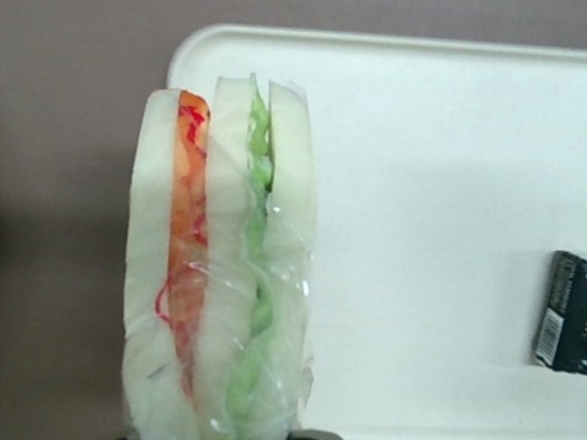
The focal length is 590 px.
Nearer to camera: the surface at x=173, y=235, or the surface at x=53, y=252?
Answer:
The surface at x=173, y=235
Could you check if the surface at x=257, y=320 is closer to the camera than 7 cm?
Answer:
No
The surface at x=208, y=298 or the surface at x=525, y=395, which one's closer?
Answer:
The surface at x=208, y=298
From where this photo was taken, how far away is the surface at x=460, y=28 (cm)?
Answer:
Approximately 34.6 cm
